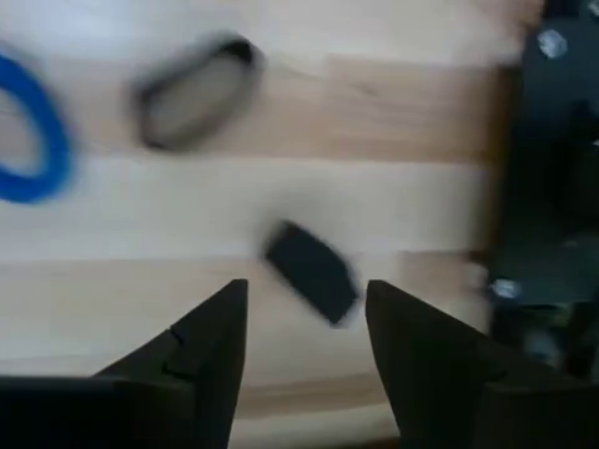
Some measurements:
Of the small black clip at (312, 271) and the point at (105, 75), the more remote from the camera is the small black clip at (312, 271).
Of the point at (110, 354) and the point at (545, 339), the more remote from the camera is the point at (545, 339).
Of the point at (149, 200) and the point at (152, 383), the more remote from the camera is the point at (149, 200).
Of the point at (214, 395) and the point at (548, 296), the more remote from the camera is the point at (548, 296).
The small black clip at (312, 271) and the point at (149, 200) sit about 8 cm from each other.
